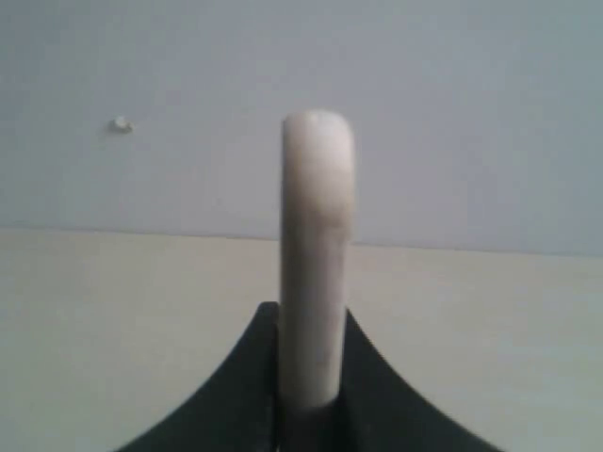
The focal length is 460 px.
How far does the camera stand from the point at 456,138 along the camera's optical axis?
1.308 feet

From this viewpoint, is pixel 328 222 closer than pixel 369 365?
Yes

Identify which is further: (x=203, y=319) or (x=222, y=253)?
(x=222, y=253)

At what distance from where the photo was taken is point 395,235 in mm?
463

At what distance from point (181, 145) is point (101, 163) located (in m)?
0.09

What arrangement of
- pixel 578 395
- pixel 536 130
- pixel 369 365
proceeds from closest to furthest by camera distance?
1. pixel 369 365
2. pixel 578 395
3. pixel 536 130

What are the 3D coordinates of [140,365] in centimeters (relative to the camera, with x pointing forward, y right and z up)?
(35.8, -12.1, -12.0)

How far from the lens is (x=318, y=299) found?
71 mm

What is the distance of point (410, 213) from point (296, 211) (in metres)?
0.40

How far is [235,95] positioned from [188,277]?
17.7 cm

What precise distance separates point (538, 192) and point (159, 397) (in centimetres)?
35.4

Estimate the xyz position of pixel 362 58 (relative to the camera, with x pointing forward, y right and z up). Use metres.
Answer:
(0.373, 0.050, 0.120)

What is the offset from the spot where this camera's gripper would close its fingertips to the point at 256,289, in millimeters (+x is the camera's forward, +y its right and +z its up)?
(306, -39, -42)

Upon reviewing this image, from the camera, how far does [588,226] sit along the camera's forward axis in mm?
425

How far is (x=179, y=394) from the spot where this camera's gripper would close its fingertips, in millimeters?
252

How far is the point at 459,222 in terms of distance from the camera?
0.44 meters

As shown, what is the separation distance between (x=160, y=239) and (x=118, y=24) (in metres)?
0.22

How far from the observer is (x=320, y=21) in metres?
0.36

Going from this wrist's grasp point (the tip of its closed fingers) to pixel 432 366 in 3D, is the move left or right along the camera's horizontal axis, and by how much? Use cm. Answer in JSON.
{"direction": "right", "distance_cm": 9.8}

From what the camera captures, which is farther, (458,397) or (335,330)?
(458,397)

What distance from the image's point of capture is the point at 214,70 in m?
0.40

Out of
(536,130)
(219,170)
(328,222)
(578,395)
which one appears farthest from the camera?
(219,170)

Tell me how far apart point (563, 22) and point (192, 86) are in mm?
294

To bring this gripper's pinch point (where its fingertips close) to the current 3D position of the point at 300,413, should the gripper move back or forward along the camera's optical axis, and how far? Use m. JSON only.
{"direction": "back", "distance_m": 0.040}

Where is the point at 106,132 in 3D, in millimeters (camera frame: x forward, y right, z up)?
(449, -185, 74)

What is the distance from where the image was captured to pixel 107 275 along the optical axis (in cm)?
45.6

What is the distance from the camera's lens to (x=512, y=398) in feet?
1.04
